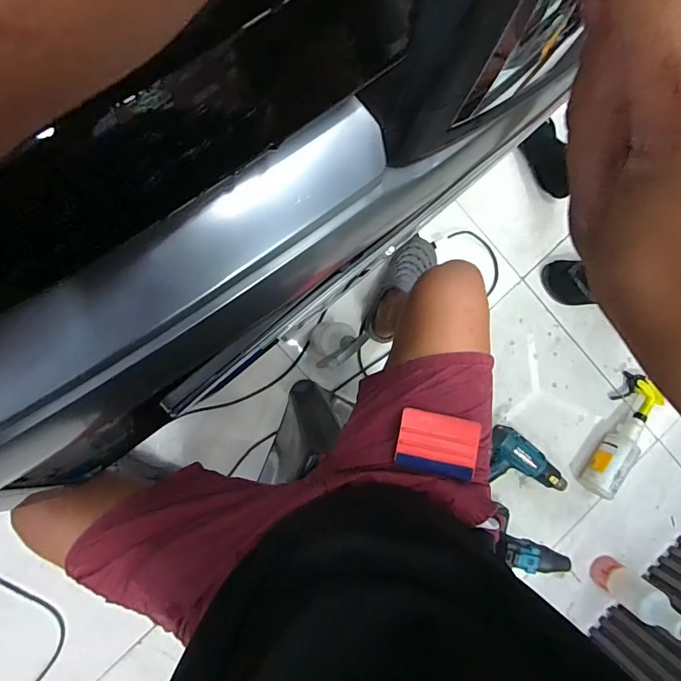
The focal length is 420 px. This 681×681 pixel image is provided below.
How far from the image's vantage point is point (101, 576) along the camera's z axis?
509 millimetres

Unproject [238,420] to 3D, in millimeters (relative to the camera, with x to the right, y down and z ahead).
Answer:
(-255, 200, 1032)

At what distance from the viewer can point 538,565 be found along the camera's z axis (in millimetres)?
847

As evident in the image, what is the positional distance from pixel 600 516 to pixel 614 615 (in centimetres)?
26.8

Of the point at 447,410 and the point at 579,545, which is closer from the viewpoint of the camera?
the point at 447,410

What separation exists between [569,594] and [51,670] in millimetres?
1332

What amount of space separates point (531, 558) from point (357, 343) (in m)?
0.572

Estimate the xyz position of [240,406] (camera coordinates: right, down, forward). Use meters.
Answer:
(-0.250, 0.165, 1.038)

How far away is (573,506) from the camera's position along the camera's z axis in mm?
1097

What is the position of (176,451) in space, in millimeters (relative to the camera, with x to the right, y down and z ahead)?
(-397, 269, 1000)

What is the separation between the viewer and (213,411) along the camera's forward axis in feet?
3.377

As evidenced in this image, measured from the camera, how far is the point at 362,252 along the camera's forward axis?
0.232 metres

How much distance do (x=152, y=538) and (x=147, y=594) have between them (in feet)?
0.202

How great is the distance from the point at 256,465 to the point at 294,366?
0.256 meters

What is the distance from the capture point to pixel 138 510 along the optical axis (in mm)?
520

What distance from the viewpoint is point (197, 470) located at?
60.9 centimetres

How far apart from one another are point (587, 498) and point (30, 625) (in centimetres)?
144.6

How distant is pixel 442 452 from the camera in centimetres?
52.8

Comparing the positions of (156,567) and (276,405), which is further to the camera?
(276,405)

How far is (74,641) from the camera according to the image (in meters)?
1.025

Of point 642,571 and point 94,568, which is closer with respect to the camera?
point 94,568
